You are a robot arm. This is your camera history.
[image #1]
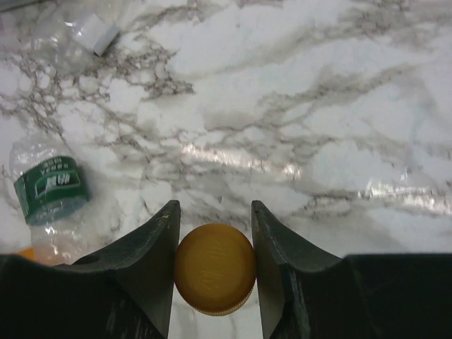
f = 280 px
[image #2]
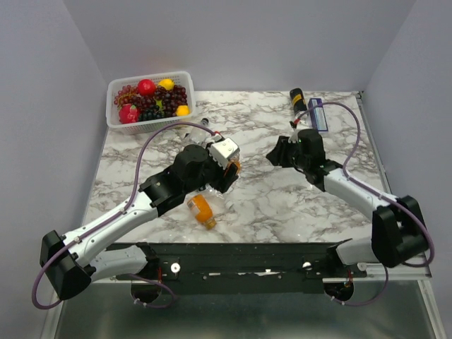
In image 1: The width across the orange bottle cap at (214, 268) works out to 0.034 m.
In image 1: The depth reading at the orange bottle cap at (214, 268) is 0.112 m.
